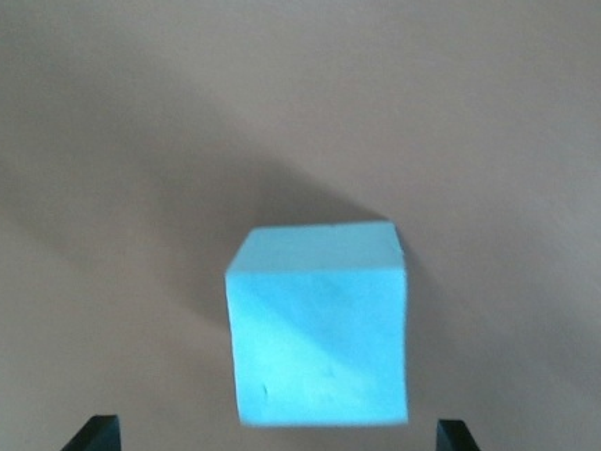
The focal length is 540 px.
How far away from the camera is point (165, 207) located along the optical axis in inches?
9.37

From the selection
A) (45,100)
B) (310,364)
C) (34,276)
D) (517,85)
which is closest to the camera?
(310,364)

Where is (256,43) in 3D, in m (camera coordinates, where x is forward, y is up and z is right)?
(0.216, 0.072, -0.018)

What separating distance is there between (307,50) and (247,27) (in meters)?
0.025

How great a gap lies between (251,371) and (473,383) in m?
0.114

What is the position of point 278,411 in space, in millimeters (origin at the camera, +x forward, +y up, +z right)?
(192, -67, -8)

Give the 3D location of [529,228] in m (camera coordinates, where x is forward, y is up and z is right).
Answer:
(0.223, -0.001, 0.097)

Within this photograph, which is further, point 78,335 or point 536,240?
point 78,335

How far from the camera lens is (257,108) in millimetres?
223

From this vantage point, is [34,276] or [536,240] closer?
[536,240]

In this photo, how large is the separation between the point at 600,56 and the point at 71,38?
211 millimetres

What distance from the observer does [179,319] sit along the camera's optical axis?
252 mm

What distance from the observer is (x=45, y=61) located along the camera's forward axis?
227mm

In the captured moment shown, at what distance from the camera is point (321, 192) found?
229 mm

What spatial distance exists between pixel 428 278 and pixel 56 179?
0.556 feet

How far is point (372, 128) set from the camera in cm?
22.0

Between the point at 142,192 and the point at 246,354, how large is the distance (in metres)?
0.092

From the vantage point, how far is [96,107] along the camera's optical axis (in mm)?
230

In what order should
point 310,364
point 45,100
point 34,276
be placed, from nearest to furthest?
1. point 310,364
2. point 45,100
3. point 34,276

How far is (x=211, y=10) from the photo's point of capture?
0.214 metres

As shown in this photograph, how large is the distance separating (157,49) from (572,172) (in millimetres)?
176

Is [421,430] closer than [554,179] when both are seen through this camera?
No

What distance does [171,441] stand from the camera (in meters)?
0.270
